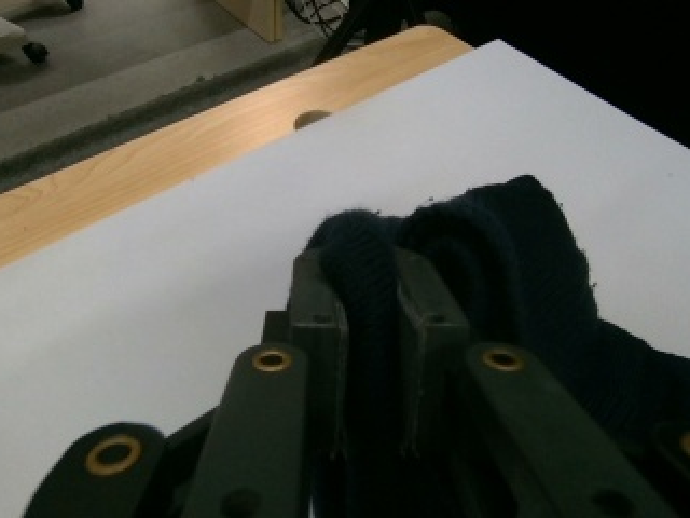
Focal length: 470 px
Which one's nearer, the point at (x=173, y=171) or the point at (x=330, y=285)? The point at (x=330, y=285)
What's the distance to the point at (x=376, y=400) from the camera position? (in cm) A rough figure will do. Roughly 9 centimeters
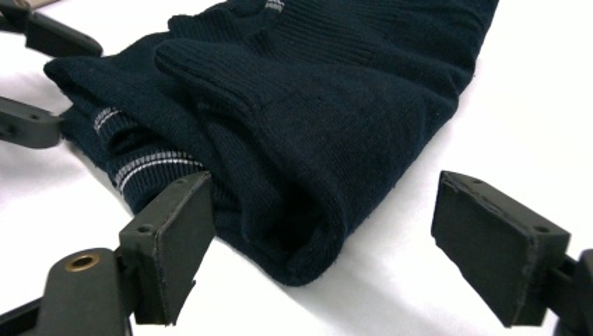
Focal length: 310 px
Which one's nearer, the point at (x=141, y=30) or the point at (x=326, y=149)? The point at (x=326, y=149)
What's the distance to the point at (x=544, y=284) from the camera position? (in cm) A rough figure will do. Roughly 7 centimeters
